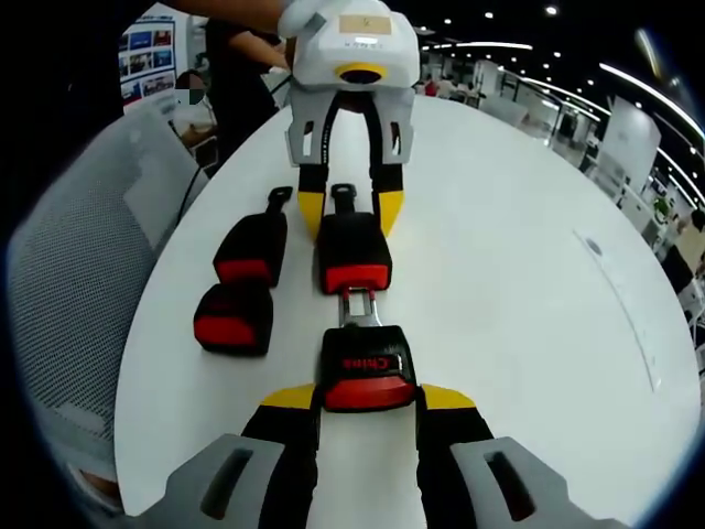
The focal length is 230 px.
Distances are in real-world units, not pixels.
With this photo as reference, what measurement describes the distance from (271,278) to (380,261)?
0.268ft

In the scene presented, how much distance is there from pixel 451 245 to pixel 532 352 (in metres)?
0.128

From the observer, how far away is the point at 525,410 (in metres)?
0.114

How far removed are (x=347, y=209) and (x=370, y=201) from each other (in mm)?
41

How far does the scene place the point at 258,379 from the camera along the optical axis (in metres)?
0.132

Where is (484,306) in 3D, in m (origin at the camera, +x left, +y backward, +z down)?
(-0.102, -0.173, 0.028)

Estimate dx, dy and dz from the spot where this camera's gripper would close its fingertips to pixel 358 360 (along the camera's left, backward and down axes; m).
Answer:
(0.005, 0.013, -0.017)

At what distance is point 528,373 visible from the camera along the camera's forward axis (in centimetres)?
13.3

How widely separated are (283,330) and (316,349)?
2.9 centimetres

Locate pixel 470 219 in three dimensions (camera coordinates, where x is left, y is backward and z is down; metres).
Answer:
(-0.130, -0.249, -0.062)

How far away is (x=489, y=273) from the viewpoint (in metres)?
0.196

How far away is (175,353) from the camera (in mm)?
135

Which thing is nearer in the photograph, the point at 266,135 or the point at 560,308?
the point at 560,308

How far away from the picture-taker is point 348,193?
0.853ft

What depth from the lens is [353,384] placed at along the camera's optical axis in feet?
0.345

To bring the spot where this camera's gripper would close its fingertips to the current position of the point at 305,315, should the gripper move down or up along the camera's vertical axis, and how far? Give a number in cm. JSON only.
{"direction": "up", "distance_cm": 3.0}

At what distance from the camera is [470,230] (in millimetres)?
235

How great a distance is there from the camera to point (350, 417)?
0.397 feet

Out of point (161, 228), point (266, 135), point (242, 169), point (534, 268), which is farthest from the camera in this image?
point (266, 135)

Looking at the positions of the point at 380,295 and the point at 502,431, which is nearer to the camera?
the point at 502,431

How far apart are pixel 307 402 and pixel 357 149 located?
39.7 centimetres

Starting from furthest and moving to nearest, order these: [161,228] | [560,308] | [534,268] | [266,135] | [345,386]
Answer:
1. [266,135]
2. [161,228]
3. [534,268]
4. [560,308]
5. [345,386]

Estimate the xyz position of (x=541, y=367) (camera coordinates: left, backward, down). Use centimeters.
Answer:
(-14.6, -13.5, 7.6)

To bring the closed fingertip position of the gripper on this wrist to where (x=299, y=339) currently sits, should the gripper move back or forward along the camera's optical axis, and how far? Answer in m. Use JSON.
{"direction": "forward", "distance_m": 0.028}

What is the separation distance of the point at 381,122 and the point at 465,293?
153mm

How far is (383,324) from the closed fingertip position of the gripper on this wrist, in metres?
0.047

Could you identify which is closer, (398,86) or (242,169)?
(398,86)
